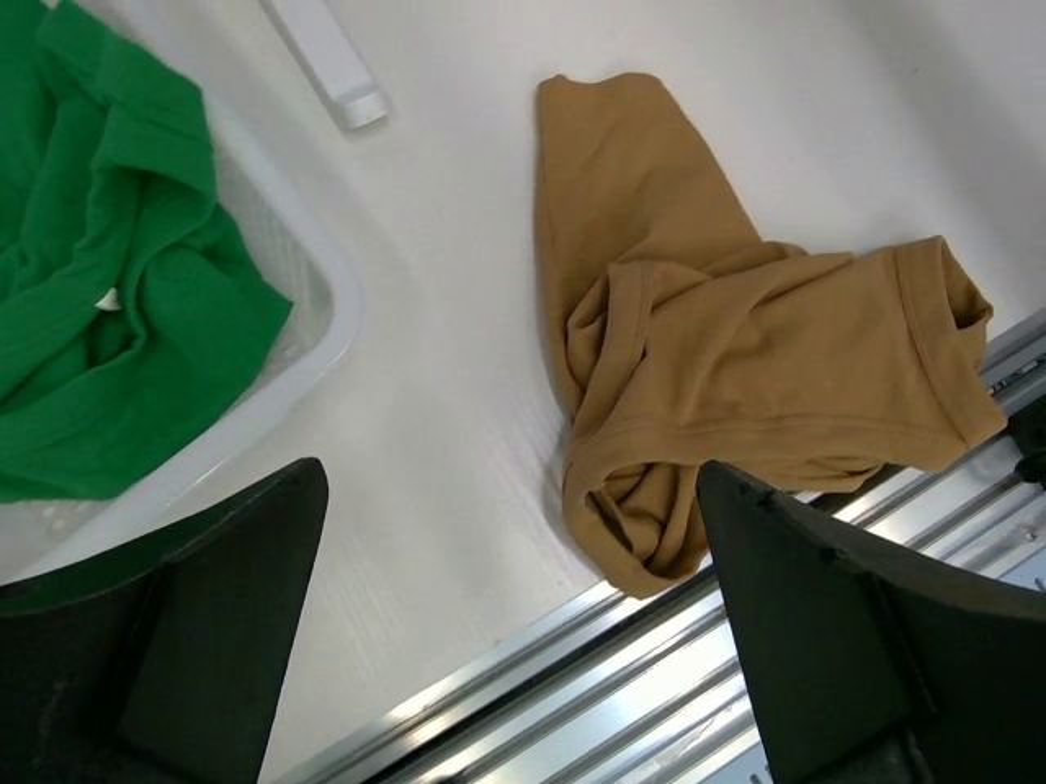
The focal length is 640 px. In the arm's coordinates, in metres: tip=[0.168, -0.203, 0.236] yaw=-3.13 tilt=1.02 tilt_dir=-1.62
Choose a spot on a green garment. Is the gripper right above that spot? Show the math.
Green garment: at (107, 154)
Where the gripper would land: (481, 487)
Error right in the picture: about -0.161 m
Error up in the picture: about 0.131 m
Picture right, in the arm's axes = (cos(yaw), sin(yaw)) = (cos(-3.13), sin(-3.13)) = (-1.000, -0.012)
Picture up, in the arm's axes = (-sin(yaw), cos(yaw)) = (0.012, -1.000)
Move = error right * picture right + error up * picture up = -0.161 * (-1.000, -0.012) + 0.131 * (0.012, -1.000) = (0.163, -0.129) m
New position = tip + move = (0.168, -0.203) + (0.163, -0.129) = (0.331, -0.332) m
Distance to move = sqrt(0.163^2 + (-0.129)^2) = 0.208 m
Lined up (within 0.02 m)? 0.208 >= 0.02, so no
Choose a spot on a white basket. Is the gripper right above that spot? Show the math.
White basket: at (288, 236)
Where the gripper would land: (481, 487)
Error right in the picture: about -0.095 m
Error up in the picture: about 0.110 m
Picture right, in the arm's axes = (cos(yaw), sin(yaw)) = (cos(-3.13), sin(-3.13)) = (-1.000, -0.012)
Picture up, in the arm's axes = (-sin(yaw), cos(yaw)) = (0.012, -1.000)
Move = error right * picture right + error up * picture up = -0.095 * (-1.000, -0.012) + 0.110 * (0.012, -1.000) = (0.096, -0.109) m
New position = tip + move = (0.168, -0.203) + (0.096, -0.109) = (0.264, -0.312) m
Distance to move = sqrt(0.096^2 + (-0.109)^2) = 0.145 m
Lined up (within 0.02 m)? 0.145 >= 0.02, so no
